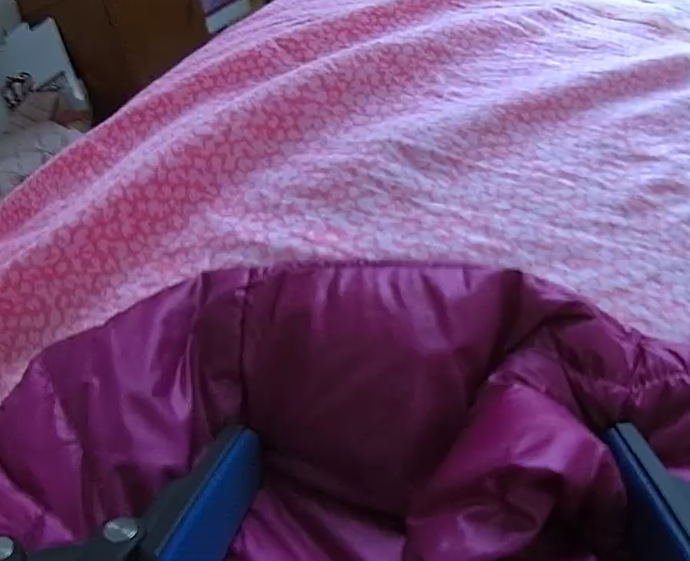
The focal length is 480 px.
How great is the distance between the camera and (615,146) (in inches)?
6.31

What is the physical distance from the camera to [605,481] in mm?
74

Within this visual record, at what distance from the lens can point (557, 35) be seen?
0.231m

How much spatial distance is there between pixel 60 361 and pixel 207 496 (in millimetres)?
58

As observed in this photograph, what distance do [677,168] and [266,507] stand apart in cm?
18.4

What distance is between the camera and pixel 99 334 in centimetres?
11.2

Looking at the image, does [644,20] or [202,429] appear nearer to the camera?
[202,429]

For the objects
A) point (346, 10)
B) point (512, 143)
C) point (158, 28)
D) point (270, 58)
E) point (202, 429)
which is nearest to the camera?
point (202, 429)

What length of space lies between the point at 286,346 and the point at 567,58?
0.210m

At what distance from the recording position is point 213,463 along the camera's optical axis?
90 mm

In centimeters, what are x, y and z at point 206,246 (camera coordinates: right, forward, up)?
(-4.6, 15.1, 1.1)

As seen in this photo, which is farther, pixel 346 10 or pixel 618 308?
pixel 346 10

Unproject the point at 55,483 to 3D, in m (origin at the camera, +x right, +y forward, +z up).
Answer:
(-0.069, 0.087, -0.044)

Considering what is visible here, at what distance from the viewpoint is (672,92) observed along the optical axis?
18.8cm

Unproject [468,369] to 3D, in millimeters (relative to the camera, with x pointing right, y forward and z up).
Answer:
(25, 92, -18)

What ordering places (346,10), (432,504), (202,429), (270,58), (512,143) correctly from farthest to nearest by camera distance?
1. (346,10)
2. (270,58)
3. (512,143)
4. (202,429)
5. (432,504)

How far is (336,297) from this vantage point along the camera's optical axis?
10.2 centimetres

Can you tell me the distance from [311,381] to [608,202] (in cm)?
11.3

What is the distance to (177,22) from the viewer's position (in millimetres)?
1148

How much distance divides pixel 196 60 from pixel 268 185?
170 millimetres

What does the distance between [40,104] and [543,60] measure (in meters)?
1.422

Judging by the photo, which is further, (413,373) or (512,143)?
(512,143)

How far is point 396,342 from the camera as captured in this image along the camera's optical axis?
0.094m
